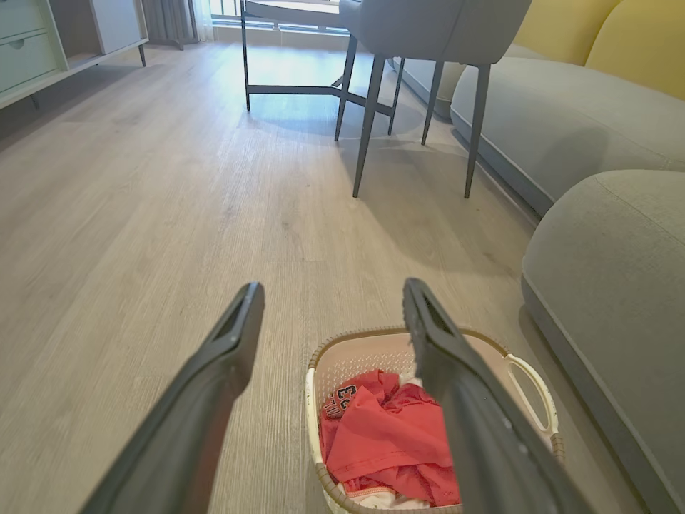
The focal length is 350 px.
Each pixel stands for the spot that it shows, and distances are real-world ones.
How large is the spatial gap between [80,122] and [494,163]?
1.68 m

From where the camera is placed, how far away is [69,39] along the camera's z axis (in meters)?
1.57

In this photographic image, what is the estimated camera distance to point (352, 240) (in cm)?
94.7

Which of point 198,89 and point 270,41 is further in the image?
point 270,41

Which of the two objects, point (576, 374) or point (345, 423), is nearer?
point (345, 423)

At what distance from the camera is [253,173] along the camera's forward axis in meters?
1.18

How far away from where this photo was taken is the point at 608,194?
560 millimetres

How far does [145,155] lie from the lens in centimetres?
122.2

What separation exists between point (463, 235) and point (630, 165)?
41.4 centimetres

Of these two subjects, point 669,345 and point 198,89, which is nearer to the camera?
point 669,345

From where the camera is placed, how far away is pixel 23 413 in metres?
0.54

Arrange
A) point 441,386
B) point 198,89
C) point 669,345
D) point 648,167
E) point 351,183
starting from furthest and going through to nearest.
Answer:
1. point 198,89
2. point 351,183
3. point 648,167
4. point 669,345
5. point 441,386

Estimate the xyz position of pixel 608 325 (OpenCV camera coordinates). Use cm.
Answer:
(39.4, 10.1, 50.9)

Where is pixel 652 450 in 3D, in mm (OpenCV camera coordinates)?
(395, 247, 431)

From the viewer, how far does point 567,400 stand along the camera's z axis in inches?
24.68

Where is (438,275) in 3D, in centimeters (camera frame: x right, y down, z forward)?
(23.6, 4.3, 86.3)

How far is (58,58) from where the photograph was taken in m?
1.33

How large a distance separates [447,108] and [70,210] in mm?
1655

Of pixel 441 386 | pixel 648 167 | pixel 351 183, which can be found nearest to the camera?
pixel 441 386

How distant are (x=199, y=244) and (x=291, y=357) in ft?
1.36

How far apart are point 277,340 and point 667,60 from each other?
179.3cm

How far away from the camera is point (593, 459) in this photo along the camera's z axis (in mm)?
550

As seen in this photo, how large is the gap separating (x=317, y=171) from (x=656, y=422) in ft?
3.52
